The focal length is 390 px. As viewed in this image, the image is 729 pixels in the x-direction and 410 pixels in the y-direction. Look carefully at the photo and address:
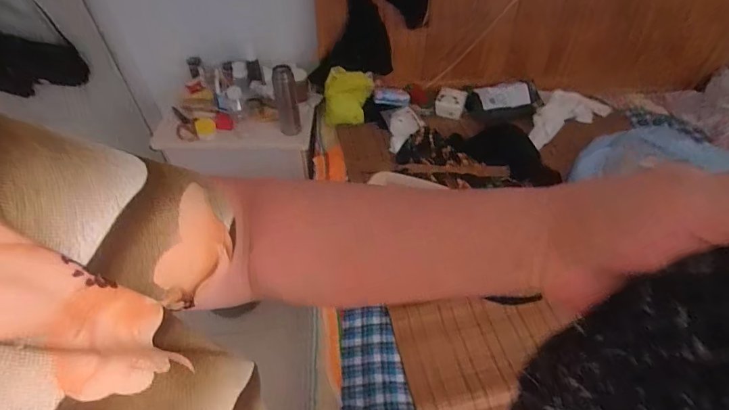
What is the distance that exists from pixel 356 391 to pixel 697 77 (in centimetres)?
188.1

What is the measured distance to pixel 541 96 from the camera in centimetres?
155.2

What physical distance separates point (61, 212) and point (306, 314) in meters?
0.842

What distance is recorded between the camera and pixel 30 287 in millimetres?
152

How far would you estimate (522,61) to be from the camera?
167.9 cm

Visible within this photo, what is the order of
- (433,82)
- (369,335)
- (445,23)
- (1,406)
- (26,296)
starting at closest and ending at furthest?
(1,406) → (26,296) → (369,335) → (445,23) → (433,82)

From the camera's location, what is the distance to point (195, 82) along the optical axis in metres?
1.628

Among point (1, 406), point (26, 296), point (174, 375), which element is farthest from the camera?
point (174, 375)

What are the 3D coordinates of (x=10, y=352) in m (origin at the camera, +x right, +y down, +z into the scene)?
(-0.122, 0.051, 0.135)

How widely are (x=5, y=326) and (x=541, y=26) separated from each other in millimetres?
1812

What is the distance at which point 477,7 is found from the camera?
4.866 feet

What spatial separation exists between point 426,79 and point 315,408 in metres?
1.315

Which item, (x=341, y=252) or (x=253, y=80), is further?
(x=253, y=80)

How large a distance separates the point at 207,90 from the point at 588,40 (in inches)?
61.78

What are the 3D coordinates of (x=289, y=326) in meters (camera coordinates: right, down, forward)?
(-0.185, 0.297, 0.964)

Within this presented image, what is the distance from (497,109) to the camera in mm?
1564

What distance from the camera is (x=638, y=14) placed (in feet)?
4.886

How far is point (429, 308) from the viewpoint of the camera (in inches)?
38.10

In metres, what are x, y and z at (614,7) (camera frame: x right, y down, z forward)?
(0.943, -0.746, 1.485)

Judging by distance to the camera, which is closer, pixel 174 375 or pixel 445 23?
pixel 174 375

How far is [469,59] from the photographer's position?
5.292 feet

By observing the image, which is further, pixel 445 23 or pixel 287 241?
pixel 445 23

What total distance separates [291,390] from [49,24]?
4.823 ft
